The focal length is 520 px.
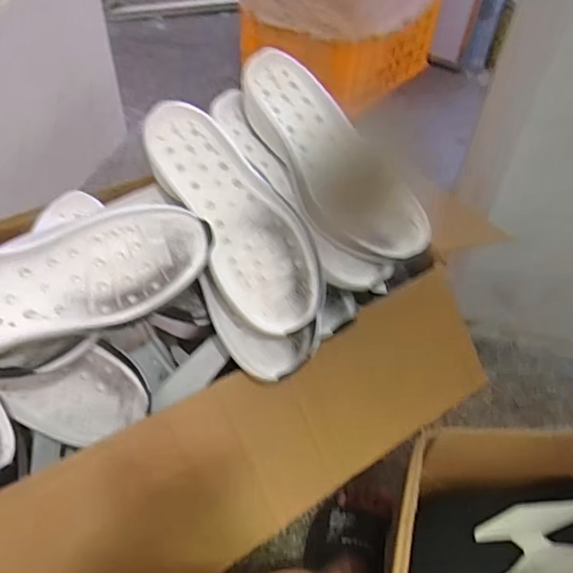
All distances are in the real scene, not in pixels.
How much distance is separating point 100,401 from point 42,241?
0.590 ft

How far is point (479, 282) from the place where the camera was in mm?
1143

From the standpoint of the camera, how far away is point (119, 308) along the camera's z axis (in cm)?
52.4

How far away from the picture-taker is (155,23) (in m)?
2.490

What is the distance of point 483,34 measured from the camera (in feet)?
6.795

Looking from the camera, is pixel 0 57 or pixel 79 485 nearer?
pixel 79 485

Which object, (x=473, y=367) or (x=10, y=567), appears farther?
(x=473, y=367)

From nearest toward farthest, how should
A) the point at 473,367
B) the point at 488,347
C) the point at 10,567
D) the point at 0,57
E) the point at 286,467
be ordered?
the point at 10,567 → the point at 286,467 → the point at 473,367 → the point at 488,347 → the point at 0,57

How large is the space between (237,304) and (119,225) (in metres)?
0.145

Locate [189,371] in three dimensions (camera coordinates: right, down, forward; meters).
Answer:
(-0.112, 0.098, 0.596)

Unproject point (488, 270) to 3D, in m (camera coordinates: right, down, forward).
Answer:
(0.438, -0.034, 1.125)

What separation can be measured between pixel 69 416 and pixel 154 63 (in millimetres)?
2001

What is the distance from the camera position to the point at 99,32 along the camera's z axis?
1.448 meters

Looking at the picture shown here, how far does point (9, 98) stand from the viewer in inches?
51.85

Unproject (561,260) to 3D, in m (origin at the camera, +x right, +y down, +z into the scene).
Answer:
(0.572, -0.054, 1.077)

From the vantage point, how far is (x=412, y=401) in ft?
2.101

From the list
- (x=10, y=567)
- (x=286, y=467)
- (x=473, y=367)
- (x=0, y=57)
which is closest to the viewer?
(x=10, y=567)

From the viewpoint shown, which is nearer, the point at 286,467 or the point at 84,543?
the point at 84,543

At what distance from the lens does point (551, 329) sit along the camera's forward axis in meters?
1.128

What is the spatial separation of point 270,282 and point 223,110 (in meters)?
0.259

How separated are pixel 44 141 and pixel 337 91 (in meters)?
0.964

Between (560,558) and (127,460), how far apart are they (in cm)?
59.3

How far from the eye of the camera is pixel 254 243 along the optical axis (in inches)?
22.24
